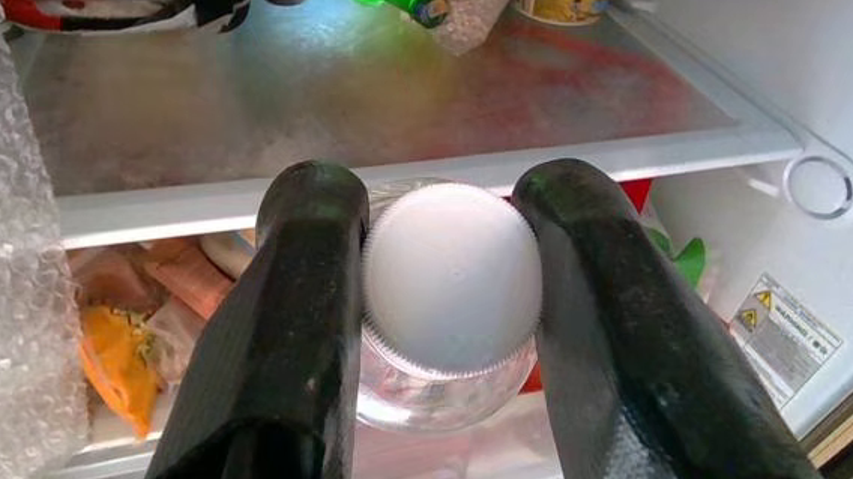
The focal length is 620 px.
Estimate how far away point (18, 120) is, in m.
0.228
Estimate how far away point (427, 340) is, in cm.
8.2
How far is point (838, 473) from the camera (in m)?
0.466
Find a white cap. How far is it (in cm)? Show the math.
Position in the image: (451, 257)
Endpoints: (452, 183), (452, 377)
Apparent size = 377 - 183 = 194 px
Actual size: about 2.7 cm
Distance from the camera = focal length * actual size / apparent size = 620 * 2.7 / 194 = 8.6 cm
